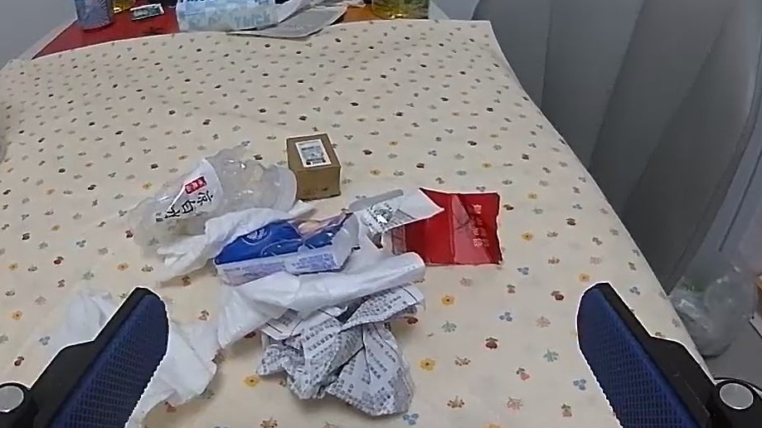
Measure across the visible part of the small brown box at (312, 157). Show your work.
True span ≈ 4.8 cm
Endpoints: (309, 135), (320, 198)
Span in the image = √((320 - 309)² + (198 - 135)²) = 64 px
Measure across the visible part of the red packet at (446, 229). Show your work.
True span ≈ 4.5 cm
Endpoints: (446, 192), (446, 265)
Span in the image = 265 - 192 = 73 px
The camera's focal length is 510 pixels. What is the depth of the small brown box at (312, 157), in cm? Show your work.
Depth = focal length · true span / span in the image = 510 · 4.8 / 64 = 38.2 cm
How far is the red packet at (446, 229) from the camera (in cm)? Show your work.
Depth = focal length · true span / span in the image = 510 · 4.5 / 73 = 31.4 cm
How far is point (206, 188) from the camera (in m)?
0.28
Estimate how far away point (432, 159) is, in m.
0.41
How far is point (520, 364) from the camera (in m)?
0.24
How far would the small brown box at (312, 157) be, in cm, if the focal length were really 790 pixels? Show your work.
Depth = focal length · true span / span in the image = 790 · 4.8 / 64 = 59.2 cm
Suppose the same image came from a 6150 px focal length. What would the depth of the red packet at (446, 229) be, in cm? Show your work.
Depth = focal length · true span / span in the image = 6150 · 4.5 / 73 = 379.1 cm
